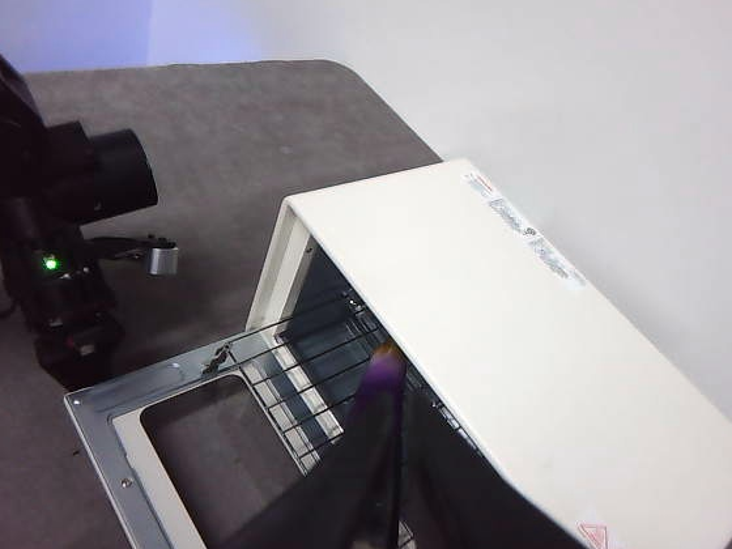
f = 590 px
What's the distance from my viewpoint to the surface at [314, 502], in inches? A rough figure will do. It's roughly 3 in from the lens.
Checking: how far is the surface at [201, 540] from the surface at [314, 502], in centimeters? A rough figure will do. Roughly 43 cm in a straight line.
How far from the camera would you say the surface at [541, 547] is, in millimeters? Maybe 68 mm.
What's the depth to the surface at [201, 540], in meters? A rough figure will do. 0.45 m from the camera.
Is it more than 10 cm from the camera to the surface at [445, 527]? no
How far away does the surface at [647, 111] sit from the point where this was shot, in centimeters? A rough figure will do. Maybe 66 cm.
